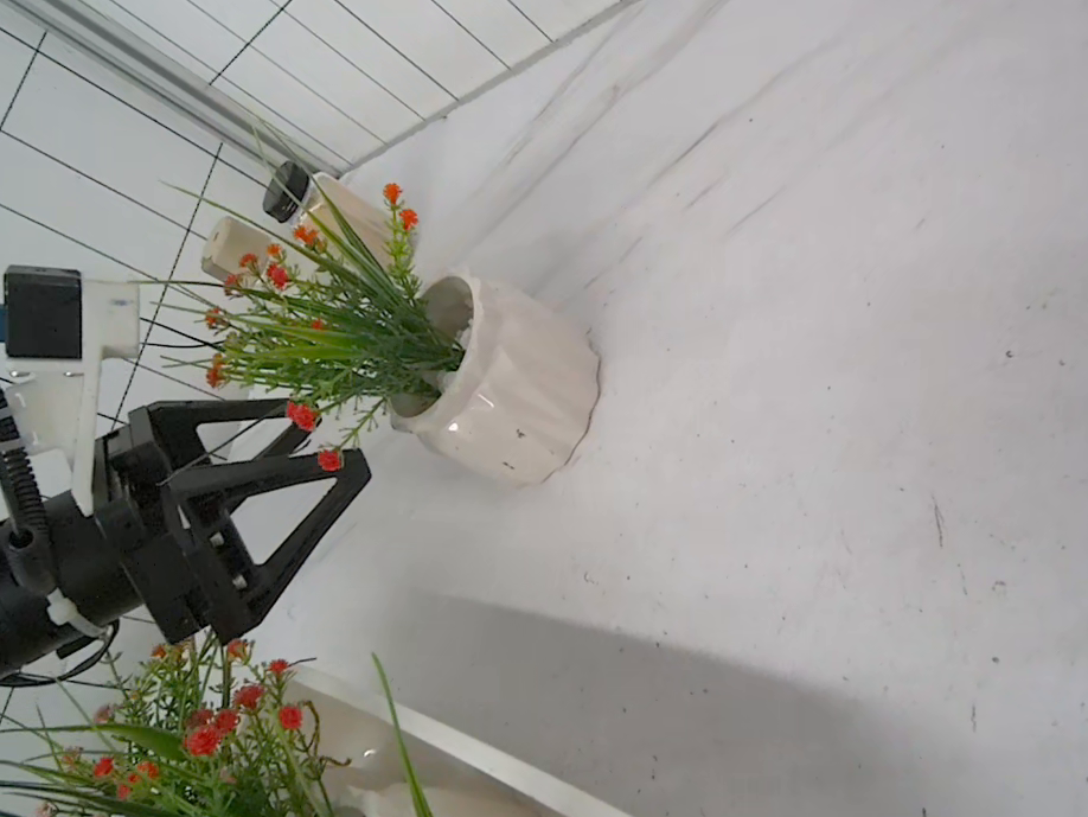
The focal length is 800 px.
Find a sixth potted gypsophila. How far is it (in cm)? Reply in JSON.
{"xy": [459, 357], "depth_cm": 39.6}
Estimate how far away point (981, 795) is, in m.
0.233
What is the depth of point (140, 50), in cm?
77.7
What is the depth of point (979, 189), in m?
0.305
